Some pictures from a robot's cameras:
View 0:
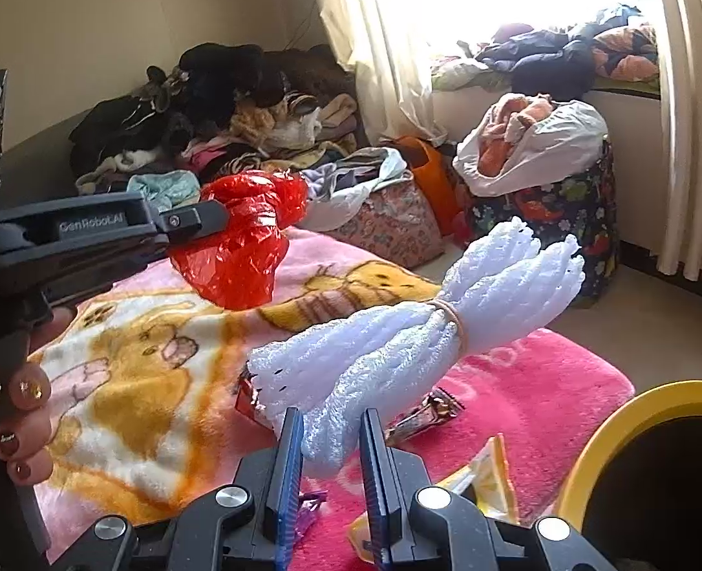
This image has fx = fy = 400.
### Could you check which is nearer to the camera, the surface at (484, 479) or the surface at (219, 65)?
The surface at (484, 479)

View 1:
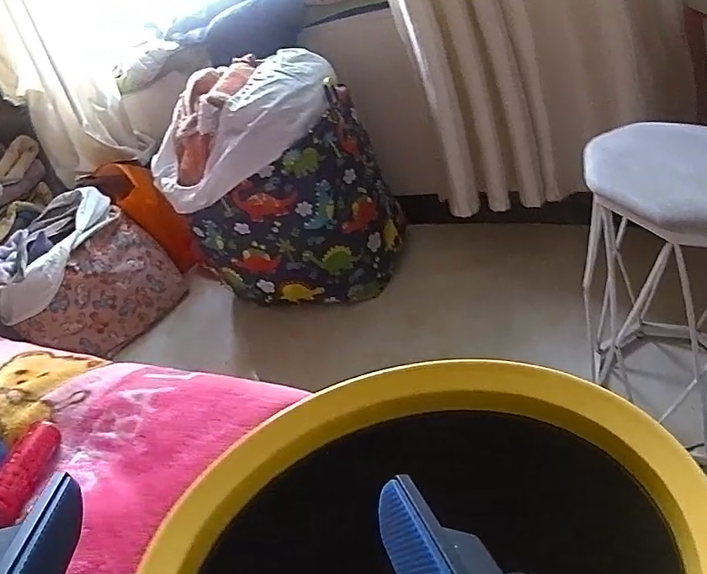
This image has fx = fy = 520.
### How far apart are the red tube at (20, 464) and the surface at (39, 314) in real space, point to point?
44.1 inches

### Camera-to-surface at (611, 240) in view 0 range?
41.5 inches

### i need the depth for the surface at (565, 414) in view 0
10.4 inches

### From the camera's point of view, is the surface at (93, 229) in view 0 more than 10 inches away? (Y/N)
N

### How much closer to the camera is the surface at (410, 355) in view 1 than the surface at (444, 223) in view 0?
22.0 inches

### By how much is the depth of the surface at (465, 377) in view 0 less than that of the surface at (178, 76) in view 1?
47.6 inches

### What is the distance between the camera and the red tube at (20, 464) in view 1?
11.8 inches

